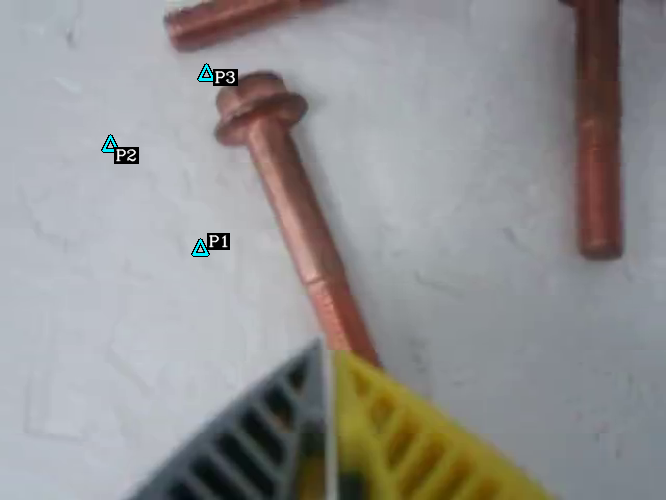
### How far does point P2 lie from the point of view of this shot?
Around 15.2 cm

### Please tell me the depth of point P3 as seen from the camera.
Around 15.5 cm

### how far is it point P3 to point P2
Around 3.8 cm

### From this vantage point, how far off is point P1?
Around 14.9 cm

